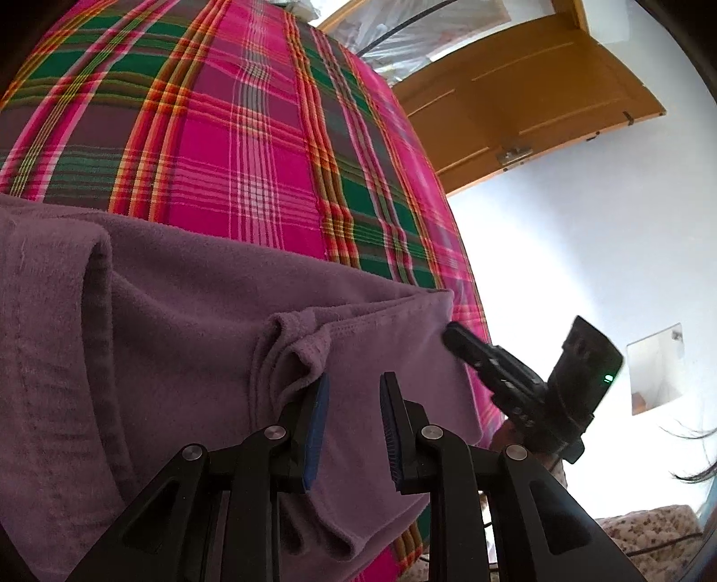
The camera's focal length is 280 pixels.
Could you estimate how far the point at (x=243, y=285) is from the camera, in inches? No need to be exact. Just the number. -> 4
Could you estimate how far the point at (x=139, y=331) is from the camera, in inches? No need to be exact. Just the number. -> 3
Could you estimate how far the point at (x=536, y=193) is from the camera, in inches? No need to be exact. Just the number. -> 46
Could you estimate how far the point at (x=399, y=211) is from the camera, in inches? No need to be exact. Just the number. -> 11
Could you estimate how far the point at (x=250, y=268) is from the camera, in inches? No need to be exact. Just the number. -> 4
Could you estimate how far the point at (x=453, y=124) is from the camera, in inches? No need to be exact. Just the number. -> 48
